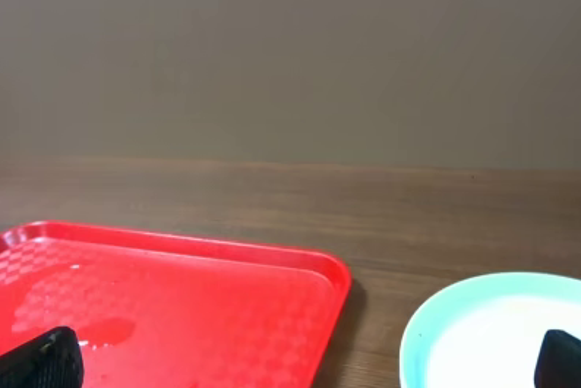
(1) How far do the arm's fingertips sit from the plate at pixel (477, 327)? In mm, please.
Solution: 279
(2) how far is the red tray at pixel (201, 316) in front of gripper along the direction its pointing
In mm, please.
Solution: 232
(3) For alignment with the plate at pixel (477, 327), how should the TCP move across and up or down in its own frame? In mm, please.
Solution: 119 to the right, 166 down
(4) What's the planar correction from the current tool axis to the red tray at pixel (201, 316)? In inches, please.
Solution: 4 to the left, 8 down
